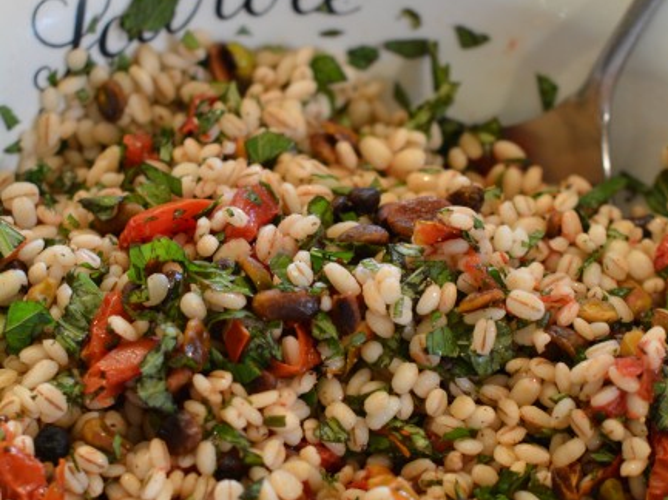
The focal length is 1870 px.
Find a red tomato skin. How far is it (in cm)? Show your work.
Location: (164, 221)
Endpoints: (119, 238), (209, 202)
Size in the image = sqrt((209 - 119)^2 + (238 - 202)^2) = 97 px
Actual size: about 2.6 cm
Depth = focal length * actual size / size in the image = 1870 * 2.6 / 97 = 50.1 cm
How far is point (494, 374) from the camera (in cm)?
50.4
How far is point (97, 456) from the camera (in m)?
0.477
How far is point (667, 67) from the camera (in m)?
0.551
